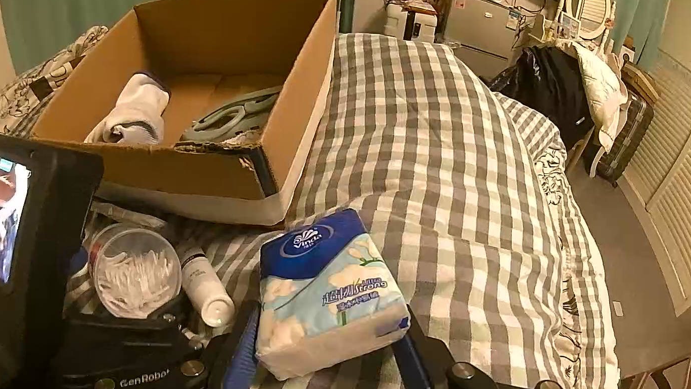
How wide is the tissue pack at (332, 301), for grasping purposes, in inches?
1.9
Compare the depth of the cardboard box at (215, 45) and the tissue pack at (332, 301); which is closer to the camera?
tissue pack
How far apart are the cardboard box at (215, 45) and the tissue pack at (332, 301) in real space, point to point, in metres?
0.298
